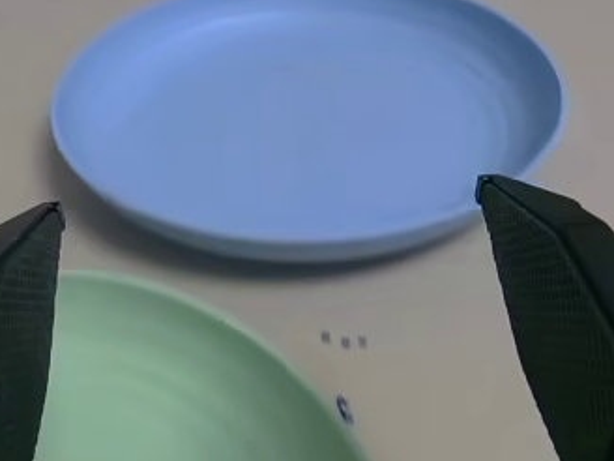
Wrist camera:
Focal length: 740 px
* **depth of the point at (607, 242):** 99 millimetres
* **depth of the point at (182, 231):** 221 millimetres
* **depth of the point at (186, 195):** 258 millimetres
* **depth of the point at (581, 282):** 93 millimetres
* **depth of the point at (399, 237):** 220 millimetres
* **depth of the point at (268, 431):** 187 millimetres
